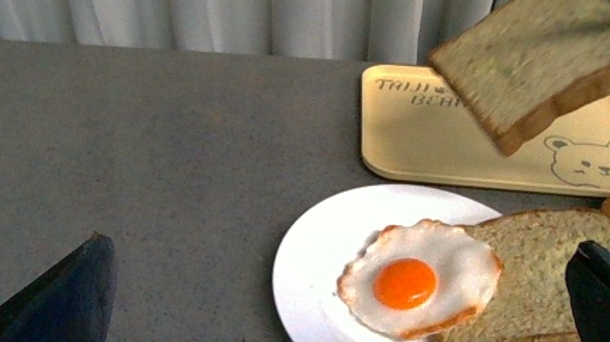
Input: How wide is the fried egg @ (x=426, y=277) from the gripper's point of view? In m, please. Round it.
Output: approximately 0.09 meters
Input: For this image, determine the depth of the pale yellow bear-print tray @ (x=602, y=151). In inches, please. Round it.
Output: approximately 22 inches
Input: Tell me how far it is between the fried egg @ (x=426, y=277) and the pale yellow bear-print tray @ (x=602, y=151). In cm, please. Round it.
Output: approximately 31 centimeters
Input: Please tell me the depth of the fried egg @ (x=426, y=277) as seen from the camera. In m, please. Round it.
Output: approximately 0.38 meters
